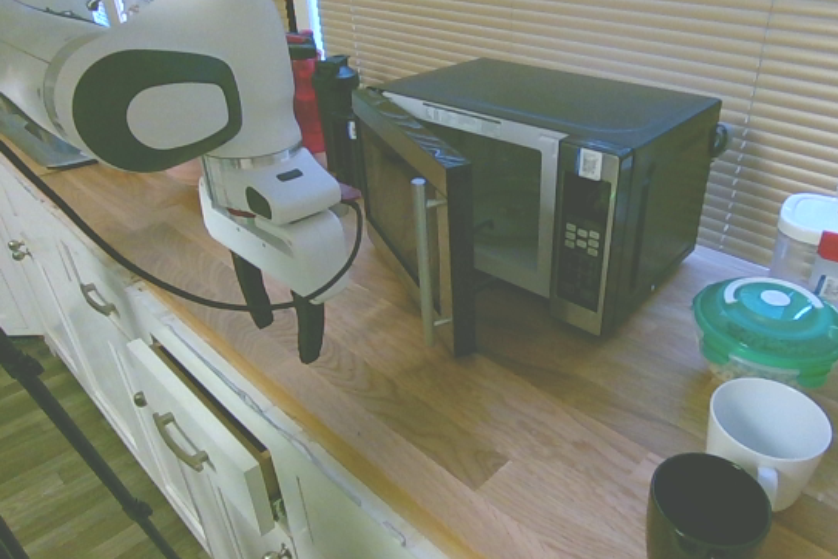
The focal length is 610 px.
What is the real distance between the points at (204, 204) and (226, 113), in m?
0.192
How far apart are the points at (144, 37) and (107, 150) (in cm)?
8.1
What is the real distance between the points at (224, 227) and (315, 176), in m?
0.144
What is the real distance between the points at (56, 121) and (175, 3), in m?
0.119
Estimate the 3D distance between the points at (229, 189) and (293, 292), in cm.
11.2
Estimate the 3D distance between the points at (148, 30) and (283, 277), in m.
0.224
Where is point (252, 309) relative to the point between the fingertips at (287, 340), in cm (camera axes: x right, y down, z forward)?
-3.9, -3.2, 0.5
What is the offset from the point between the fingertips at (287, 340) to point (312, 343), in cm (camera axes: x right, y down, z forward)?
3.8, -0.2, -4.1
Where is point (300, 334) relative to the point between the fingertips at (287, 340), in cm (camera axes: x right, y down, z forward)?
3.0, -1.3, -5.3
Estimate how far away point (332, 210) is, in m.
0.531
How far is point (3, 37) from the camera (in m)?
0.439
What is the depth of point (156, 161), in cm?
43.4
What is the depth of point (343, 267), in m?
0.539
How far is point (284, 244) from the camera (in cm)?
53.7
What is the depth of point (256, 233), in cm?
56.1
